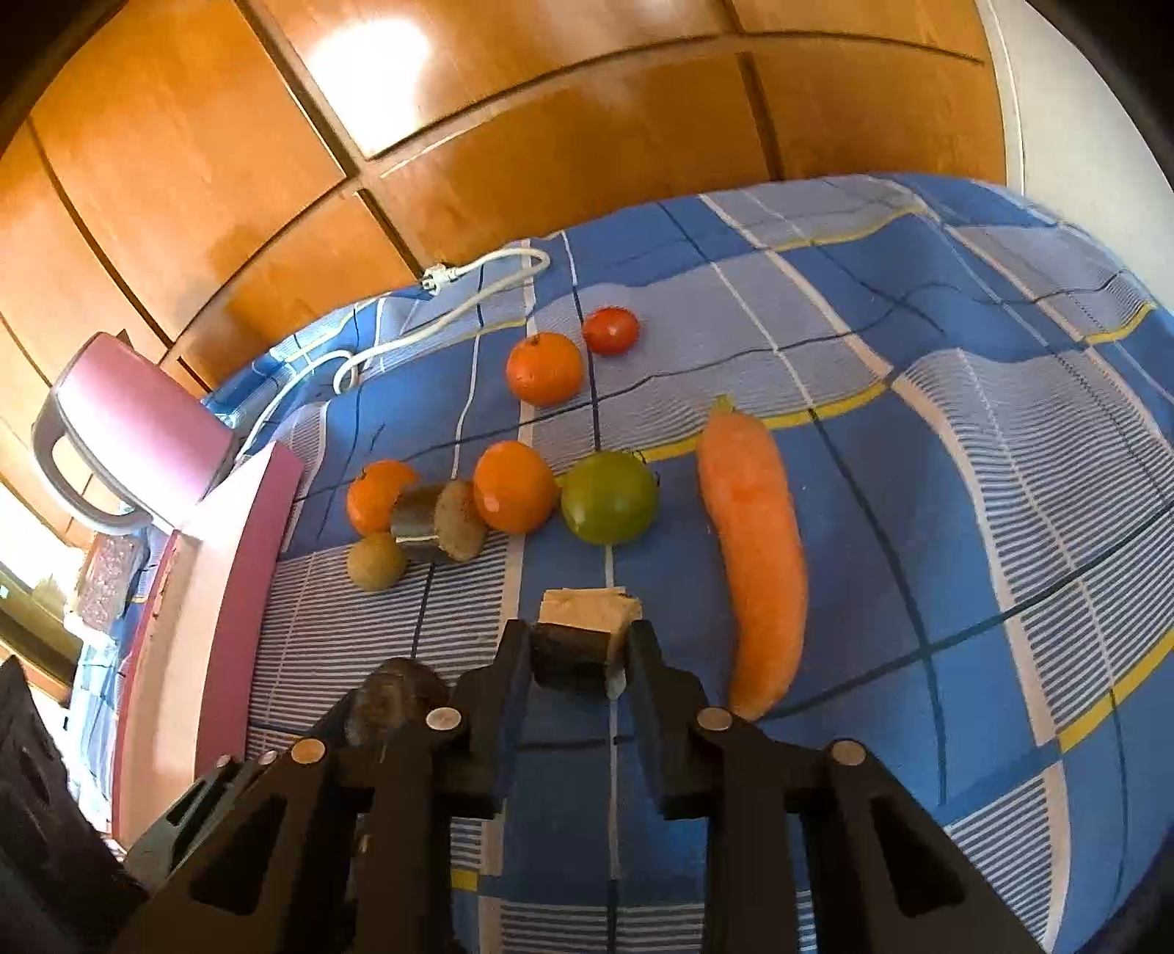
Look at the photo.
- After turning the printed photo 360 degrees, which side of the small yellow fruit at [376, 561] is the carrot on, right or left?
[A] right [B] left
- A
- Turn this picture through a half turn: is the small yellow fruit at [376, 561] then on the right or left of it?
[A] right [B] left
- A
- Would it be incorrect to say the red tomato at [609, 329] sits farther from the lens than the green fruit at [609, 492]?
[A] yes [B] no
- B
